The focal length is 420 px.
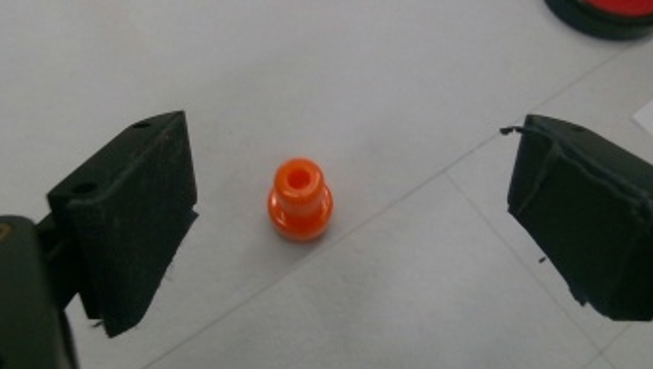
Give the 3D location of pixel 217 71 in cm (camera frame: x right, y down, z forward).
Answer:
(-5.4, -5.6, 20.5)

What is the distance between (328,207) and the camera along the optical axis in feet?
0.54

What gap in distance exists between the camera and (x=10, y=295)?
0.05 metres

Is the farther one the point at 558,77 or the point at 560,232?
the point at 558,77

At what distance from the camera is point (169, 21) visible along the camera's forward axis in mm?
217

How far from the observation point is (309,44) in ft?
0.70

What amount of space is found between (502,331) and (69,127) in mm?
207

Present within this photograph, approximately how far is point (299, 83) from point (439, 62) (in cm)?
7.3

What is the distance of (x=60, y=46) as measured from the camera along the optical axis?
209mm

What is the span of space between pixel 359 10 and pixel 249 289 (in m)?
0.16

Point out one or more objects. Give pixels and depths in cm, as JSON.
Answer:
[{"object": "table", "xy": [322, 41], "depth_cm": 21.5}]

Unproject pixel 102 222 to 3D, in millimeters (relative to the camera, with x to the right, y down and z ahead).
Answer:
(-37, 6, 68)

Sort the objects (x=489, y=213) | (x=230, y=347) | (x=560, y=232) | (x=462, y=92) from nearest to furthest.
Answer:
(x=560, y=232)
(x=230, y=347)
(x=489, y=213)
(x=462, y=92)

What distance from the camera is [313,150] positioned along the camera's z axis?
18.9cm

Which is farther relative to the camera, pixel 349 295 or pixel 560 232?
pixel 349 295

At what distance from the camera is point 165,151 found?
0.09m

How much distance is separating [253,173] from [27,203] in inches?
3.79

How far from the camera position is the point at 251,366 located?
0.499ft
